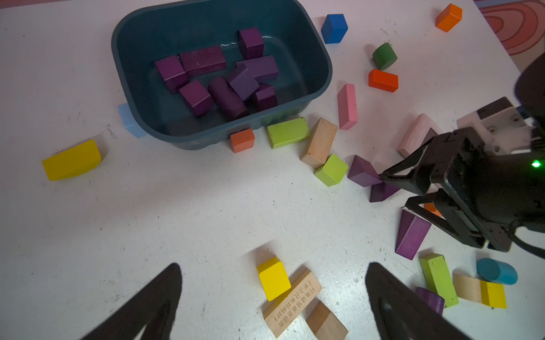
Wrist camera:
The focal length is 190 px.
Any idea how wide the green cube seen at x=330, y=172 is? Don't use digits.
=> four centimetres
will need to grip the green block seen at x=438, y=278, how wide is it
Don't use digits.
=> three centimetres
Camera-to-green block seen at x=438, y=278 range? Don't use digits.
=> twenty-six centimetres
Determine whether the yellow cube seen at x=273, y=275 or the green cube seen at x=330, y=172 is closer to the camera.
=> the yellow cube
